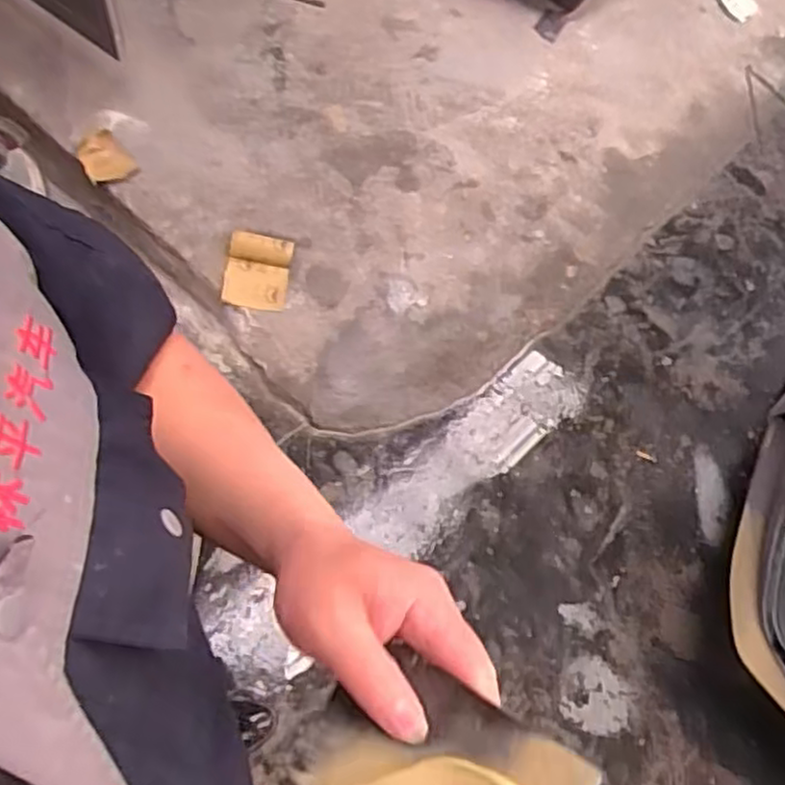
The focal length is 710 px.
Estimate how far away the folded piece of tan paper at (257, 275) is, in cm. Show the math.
Edge pixels: (261, 234), (248, 309)
Actual size ~ 17.6 cm
Size in pixels = sqrt((261 - 248)**2 + (309 - 234)**2) = 76 px
Distance = focal length * actual size / size in pixels = 710 * 17.6 / 76 = 164.4 cm
